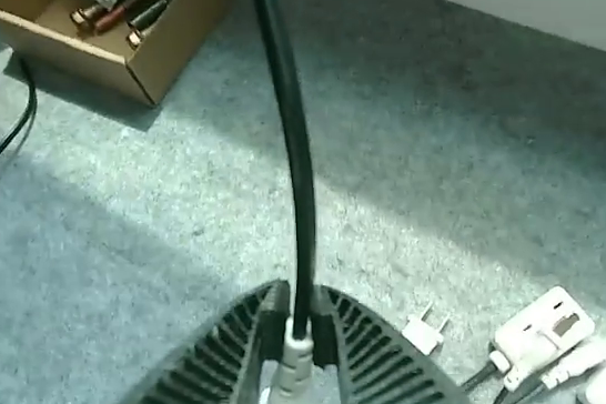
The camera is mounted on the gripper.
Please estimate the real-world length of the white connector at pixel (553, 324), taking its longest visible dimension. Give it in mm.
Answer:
55 mm, roughly.
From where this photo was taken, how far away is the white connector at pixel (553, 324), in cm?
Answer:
Looks like 26.7 cm.
